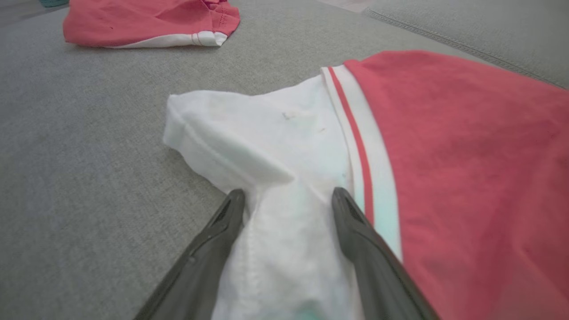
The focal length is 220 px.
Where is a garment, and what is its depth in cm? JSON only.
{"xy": [111, 23], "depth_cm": 19.7}
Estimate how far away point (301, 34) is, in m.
0.204
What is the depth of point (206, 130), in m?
0.101
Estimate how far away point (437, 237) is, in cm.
8.6
